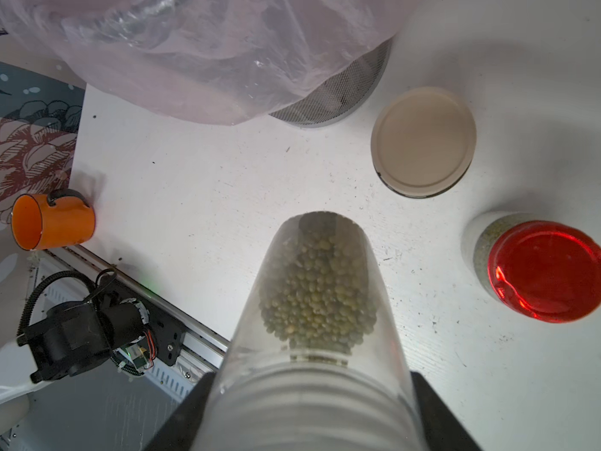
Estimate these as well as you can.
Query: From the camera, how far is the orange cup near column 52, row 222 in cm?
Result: 48.0
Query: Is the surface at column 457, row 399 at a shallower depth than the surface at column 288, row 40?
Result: no
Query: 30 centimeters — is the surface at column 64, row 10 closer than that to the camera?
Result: yes
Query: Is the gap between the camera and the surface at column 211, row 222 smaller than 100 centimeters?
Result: yes
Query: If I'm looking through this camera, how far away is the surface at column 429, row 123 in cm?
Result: 22.5
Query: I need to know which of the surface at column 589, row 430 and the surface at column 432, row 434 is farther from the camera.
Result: surface at column 589, row 430
